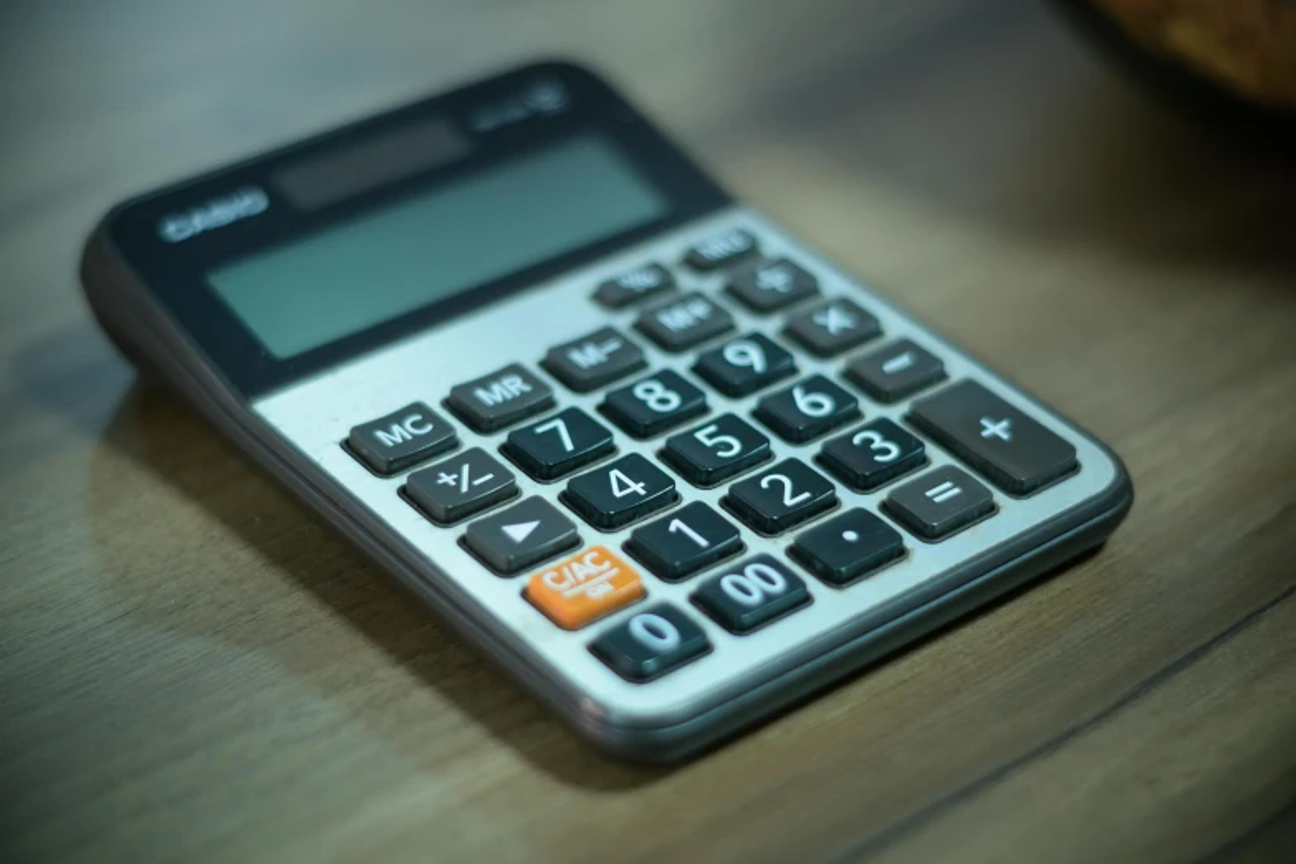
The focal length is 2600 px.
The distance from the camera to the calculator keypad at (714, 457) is 42 centimeters.
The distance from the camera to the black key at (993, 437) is 42 centimeters.
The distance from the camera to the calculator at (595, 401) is 44 centimeters.
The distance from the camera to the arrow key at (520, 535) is 40 centimeters.
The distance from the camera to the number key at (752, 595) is 39 centimeters.
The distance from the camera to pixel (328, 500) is 42 centimeters.
